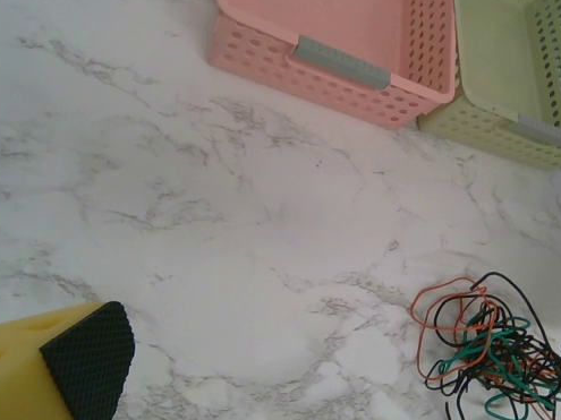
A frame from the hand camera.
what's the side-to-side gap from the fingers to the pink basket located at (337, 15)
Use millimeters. Should be 16 mm left.
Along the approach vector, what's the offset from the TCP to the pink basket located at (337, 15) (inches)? 16.9 in in the pointing direction.
